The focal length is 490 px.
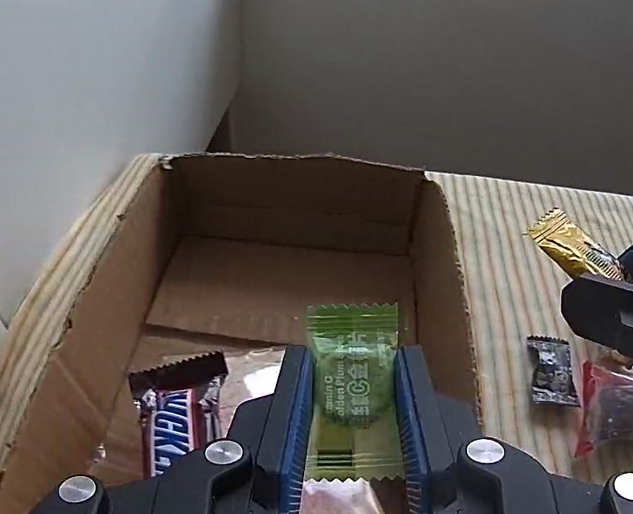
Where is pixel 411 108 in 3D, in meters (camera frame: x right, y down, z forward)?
(0.157, -0.248, 0.775)

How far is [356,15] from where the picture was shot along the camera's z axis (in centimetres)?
67.6

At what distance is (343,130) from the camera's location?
81.9cm

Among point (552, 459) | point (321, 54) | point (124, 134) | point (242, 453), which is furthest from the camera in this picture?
point (321, 54)

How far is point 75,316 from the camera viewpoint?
19.5 centimetres

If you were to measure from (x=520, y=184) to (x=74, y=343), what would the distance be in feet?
1.140

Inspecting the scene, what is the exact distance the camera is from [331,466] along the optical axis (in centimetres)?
10.6

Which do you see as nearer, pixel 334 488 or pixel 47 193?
pixel 334 488

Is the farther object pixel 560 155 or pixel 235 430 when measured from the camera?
pixel 560 155

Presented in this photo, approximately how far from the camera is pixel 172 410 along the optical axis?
16.3 cm

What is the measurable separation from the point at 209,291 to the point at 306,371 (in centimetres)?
18.1

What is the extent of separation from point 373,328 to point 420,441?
4.5 centimetres

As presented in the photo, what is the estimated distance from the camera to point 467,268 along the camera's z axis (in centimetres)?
30.8

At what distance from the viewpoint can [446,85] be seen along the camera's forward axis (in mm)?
741

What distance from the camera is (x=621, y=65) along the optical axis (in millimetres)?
665

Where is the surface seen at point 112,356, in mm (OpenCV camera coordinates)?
(-104, 51, 228)

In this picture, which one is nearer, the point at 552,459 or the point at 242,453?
the point at 242,453

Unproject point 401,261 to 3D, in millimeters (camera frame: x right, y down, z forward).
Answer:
(54, 3, 306)

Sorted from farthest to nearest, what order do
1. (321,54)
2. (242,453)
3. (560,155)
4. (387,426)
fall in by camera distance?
1. (560,155)
2. (321,54)
3. (387,426)
4. (242,453)

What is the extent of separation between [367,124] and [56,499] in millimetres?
797

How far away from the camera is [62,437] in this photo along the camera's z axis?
0.178m

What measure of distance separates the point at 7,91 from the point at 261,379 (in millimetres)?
206
